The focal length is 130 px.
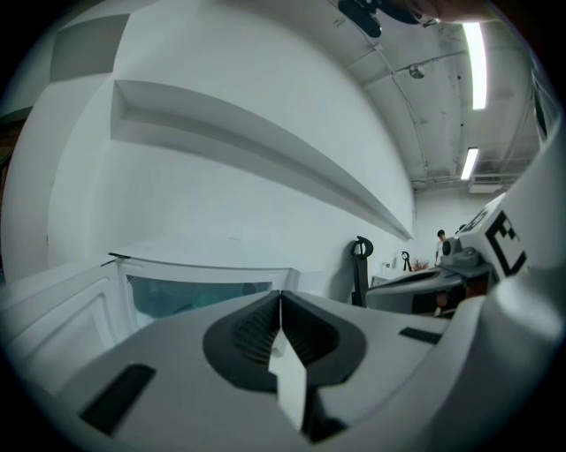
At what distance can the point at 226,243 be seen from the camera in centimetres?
48.8

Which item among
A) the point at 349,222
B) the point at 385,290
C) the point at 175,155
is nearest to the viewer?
the point at 385,290

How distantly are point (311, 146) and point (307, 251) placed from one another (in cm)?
52.2

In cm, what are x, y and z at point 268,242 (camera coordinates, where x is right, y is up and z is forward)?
(-6.6, -7.4, 58.8)

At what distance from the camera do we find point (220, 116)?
38.1cm

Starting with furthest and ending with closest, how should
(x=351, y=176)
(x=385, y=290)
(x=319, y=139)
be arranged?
(x=351, y=176)
(x=319, y=139)
(x=385, y=290)

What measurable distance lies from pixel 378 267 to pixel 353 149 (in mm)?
1436

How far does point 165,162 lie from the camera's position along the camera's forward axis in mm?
354

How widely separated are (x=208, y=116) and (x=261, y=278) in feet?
1.92

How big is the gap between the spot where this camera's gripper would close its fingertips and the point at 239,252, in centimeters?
44.8

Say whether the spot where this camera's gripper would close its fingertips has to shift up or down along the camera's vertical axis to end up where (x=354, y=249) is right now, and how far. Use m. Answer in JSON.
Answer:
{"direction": "down", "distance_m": 0.130}

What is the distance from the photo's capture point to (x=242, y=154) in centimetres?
51.3

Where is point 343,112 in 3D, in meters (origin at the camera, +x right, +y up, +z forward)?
(0.412, 0.778, 0.703)

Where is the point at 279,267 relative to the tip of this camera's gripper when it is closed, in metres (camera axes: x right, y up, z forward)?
(-0.015, -0.039, 0.175)

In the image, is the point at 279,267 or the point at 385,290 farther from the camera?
the point at 279,267

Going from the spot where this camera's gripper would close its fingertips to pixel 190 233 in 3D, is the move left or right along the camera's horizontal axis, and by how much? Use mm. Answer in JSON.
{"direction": "left", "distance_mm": 335}

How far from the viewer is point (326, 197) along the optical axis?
807mm

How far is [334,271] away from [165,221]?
38.15 inches

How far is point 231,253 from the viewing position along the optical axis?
0.50m

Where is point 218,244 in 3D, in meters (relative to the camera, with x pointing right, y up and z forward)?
(-0.242, -0.072, 0.472)

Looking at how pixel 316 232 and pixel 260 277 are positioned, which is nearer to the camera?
pixel 260 277

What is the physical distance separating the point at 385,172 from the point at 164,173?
170.3cm

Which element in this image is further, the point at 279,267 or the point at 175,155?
the point at 175,155

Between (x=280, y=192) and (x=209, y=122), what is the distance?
43.3cm

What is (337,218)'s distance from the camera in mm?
872

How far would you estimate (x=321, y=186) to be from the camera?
30.73 inches

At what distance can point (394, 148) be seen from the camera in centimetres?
163.6
